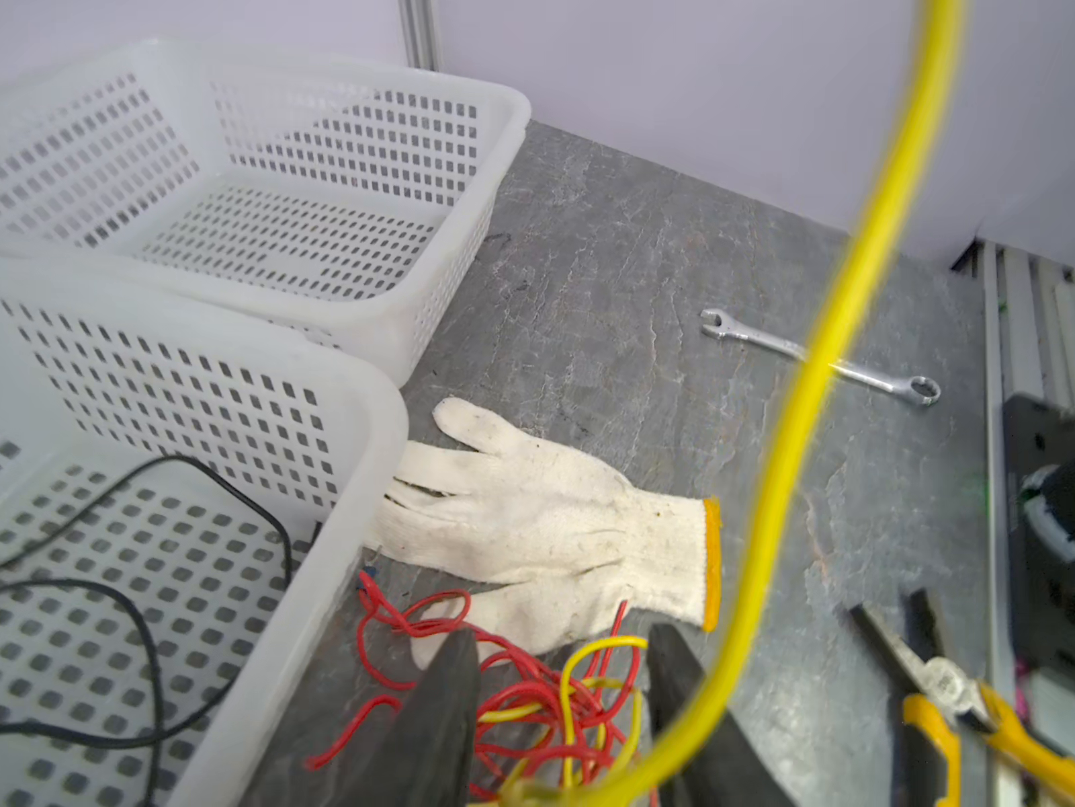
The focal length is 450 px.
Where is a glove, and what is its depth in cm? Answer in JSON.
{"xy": [516, 511], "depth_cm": 25.0}
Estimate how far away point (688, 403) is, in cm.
32.2
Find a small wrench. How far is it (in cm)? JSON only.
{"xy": [919, 391], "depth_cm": 34.0}
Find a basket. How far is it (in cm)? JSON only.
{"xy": [292, 183], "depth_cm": 43.0}
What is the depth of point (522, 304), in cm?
37.1
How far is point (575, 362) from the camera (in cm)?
33.7
